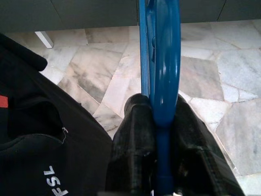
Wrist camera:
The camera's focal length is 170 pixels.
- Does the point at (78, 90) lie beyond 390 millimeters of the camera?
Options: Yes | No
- Yes
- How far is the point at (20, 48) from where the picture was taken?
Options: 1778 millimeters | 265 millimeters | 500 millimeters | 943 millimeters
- 265 millimeters
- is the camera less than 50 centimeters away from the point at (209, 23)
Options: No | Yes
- No
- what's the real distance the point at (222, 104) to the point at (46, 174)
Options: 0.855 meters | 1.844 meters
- 0.855 meters
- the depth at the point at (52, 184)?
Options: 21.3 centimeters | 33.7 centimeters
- 21.3 centimeters
